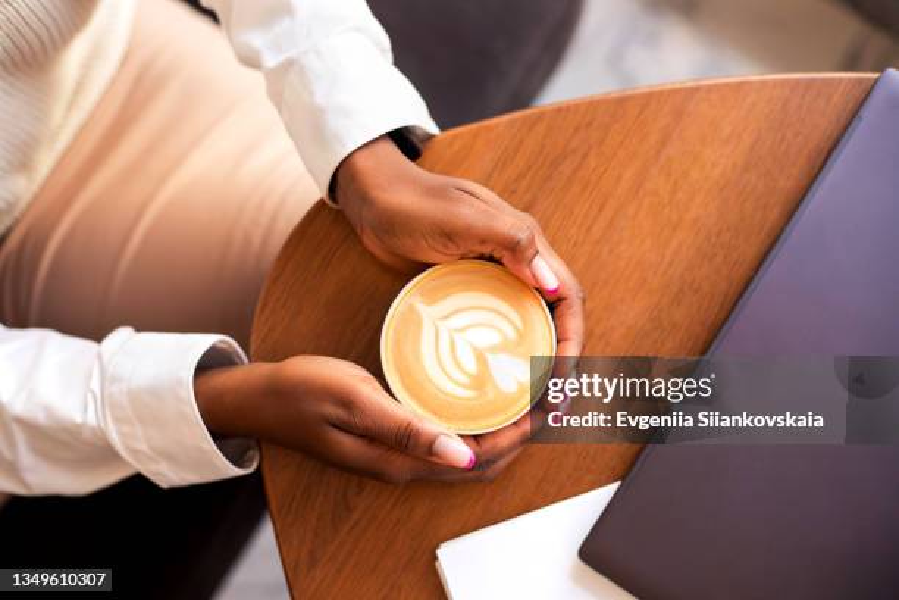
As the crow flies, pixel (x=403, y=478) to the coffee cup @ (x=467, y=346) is 3 in.
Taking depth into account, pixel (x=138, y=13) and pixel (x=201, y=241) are 7 in apart.
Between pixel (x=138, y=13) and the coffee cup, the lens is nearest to the coffee cup.
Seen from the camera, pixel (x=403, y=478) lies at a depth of 24 in.
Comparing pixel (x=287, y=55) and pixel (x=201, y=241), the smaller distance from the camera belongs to pixel (x=287, y=55).
